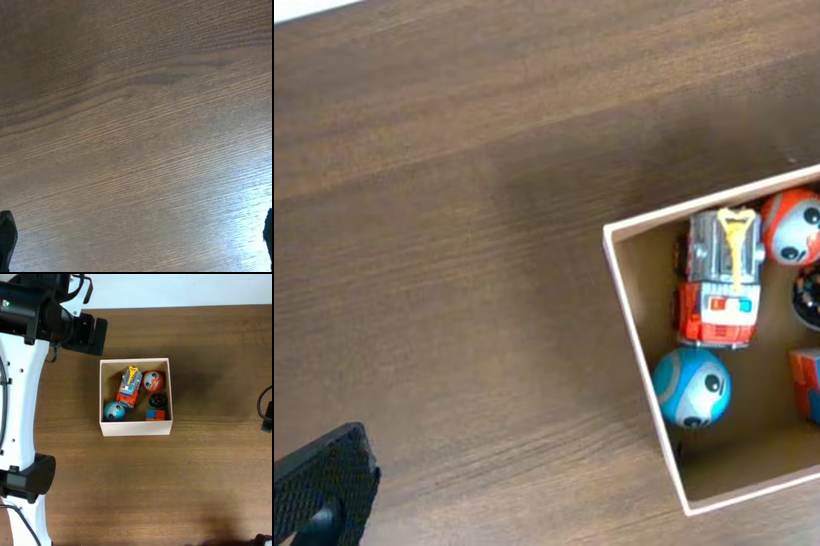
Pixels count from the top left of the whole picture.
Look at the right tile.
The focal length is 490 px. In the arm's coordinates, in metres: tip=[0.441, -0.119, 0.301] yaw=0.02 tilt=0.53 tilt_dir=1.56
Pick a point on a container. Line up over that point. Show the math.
Container: pixel (636, 343)
Going straight down, the gripper lands at: (604, 342)
Offset right in the image ≈ 0.020 m
Offset up in the image ≈ 0.007 m
Image right, in the arm's axes = (cos(yaw), sin(yaw)) = (cos(0.02), sin(0.02)) = (1.000, 0.020)
Image up, in the arm's axes = (-sin(yaw), cos(yaw)) = (-0.020, 1.000)
Move = offset right * image right + offset up * image up = 0.020 * (1.000, 0.020) + 0.007 * (-0.020, 1.000) = (0.020, 0.007) m
Target = tip + move = (0.441, -0.119) + (0.020, 0.007) = (0.461, -0.112) m
Distance to move = sqrt(0.020^2 + 0.007^2) = 0.021 m
Lined up before the move (within 0.02 m)? 0.021 >= 0.02, so no
